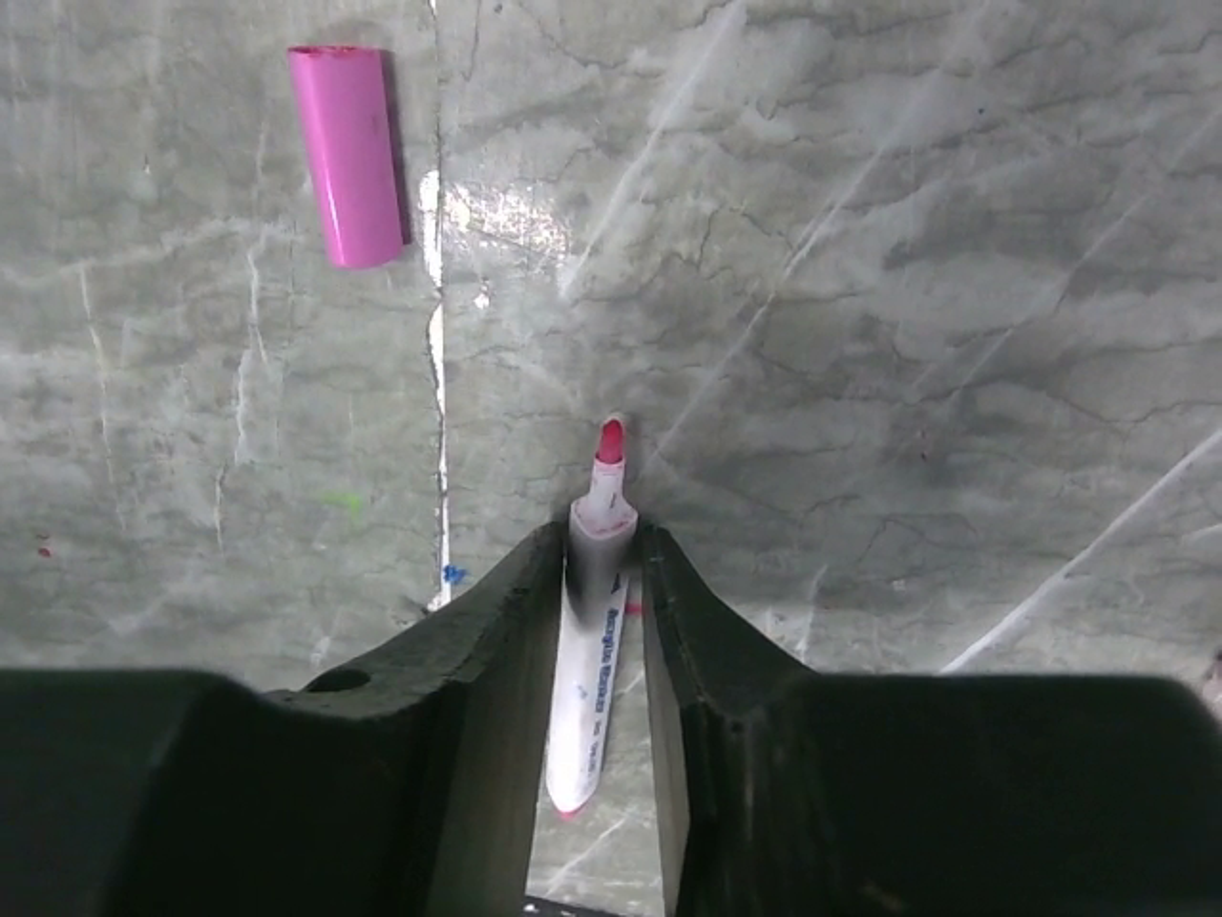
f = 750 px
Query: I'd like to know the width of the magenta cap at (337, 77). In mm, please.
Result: roughly 12 millimetres
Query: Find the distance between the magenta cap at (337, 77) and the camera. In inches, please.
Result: roughly 4.1 inches
